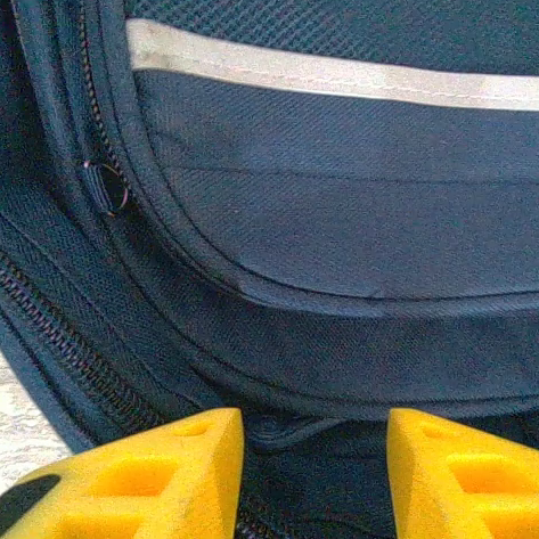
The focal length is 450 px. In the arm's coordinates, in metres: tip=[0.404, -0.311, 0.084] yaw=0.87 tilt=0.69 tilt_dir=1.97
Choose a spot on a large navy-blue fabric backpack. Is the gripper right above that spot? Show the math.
Large navy-blue fabric backpack: at (393, 276)
Where the gripper would land: (274, 410)
Error right in the image ≈ 0.028 m
Error up in the image ≈ 0.035 m
Image right, in the arm's axes = (cos(yaw), sin(yaw)) = (cos(0.87), sin(0.87)) = (0.645, 0.764)
Image up, in the arm's axes = (-sin(yaw), cos(yaw)) = (-0.764, 0.645)
Move = error right · image right + error up · image up = 0.028 · (0.645, 0.764) + 0.035 · (-0.764, 0.645) = (-0.009, 0.044) m
Target = tip + move = (0.404, -0.311) + (-0.009, 0.044) = (0.395, -0.267) m
Distance to move = √((-0.009)² + 0.044²) = 0.045 m
Lined up (within 0.02 m)? 0.045 ≥ 0.02, so no
